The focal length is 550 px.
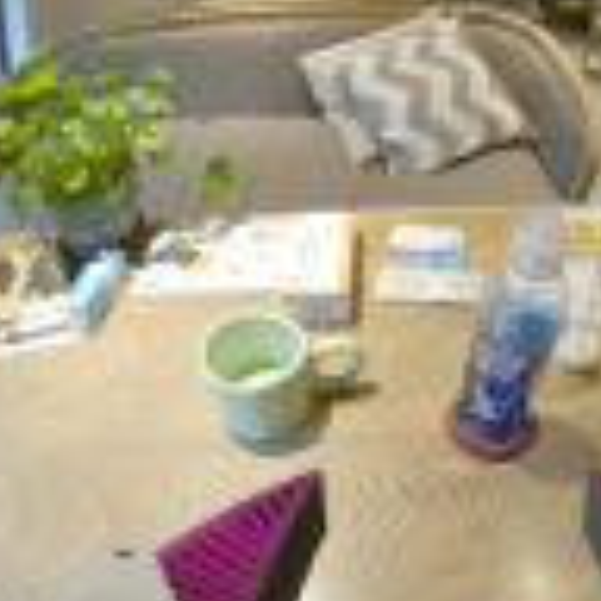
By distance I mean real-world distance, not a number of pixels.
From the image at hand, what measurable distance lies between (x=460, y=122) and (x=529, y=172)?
22.3cm

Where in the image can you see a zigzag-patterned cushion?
(410, 90)

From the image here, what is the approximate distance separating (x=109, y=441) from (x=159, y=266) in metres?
0.29

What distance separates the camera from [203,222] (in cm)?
81.6

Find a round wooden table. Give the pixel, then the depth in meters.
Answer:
[416,516], 0.436 meters

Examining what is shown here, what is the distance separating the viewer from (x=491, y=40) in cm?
138.5

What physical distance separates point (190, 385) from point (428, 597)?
32.2cm

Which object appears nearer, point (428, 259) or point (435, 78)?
point (428, 259)

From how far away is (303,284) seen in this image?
60.2 cm

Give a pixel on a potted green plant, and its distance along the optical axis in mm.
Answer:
(65, 153), 632 mm

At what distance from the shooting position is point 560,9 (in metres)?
4.74

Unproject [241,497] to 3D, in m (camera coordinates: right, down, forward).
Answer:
(-0.062, 0.174, 0.469)

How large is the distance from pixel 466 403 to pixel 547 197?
937 millimetres

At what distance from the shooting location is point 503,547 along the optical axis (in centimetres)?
39.9

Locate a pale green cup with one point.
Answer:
(259,372)

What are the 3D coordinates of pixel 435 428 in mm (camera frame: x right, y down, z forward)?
(124, 124, 502)

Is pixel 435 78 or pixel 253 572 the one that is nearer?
pixel 253 572

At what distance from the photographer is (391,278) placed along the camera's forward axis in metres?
0.68

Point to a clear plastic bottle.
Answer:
(510,353)

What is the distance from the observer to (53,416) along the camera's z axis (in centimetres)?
55.5

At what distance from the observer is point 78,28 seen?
6.704 ft
